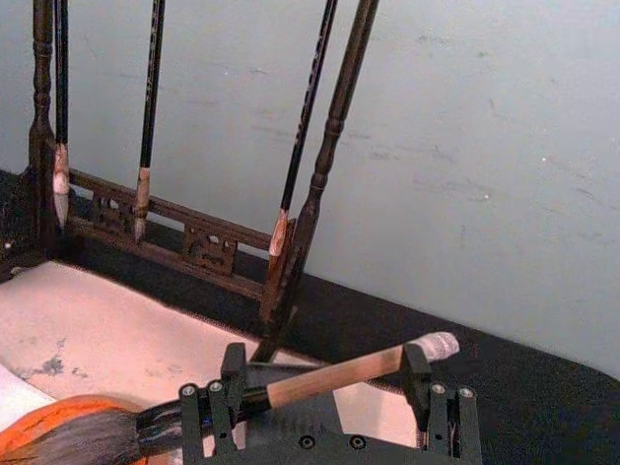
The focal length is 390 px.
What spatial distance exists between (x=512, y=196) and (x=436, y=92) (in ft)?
0.443

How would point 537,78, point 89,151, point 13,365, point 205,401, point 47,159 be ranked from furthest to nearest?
point 89,151, point 537,78, point 47,159, point 13,365, point 205,401

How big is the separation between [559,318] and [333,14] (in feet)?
1.329

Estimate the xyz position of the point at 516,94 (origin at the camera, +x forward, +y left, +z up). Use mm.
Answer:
(374, -200, 134)

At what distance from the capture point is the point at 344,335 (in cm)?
39.3

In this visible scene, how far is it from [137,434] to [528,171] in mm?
406

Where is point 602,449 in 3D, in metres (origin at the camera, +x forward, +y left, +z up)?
(0.324, -0.245, -0.182)

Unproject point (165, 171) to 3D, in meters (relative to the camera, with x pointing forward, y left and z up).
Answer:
(0.500, 0.188, 0.079)

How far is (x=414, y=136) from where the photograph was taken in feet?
1.348

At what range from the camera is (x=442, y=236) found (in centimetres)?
43.9

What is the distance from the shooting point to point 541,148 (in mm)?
385

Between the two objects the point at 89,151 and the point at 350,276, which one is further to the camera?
the point at 89,151

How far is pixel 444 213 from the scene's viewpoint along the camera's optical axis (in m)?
0.430

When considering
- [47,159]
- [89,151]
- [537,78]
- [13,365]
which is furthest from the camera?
[89,151]

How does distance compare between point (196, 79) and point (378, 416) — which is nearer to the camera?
point (378, 416)

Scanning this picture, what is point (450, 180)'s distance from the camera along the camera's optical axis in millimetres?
417

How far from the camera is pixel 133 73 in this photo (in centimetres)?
46.6

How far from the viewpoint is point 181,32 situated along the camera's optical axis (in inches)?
17.09

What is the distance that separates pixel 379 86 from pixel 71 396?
0.381 meters

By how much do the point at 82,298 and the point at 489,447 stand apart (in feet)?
1.199

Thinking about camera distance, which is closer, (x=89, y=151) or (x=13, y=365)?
(x=13, y=365)

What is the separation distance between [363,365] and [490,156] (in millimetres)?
281

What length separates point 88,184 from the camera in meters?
0.336
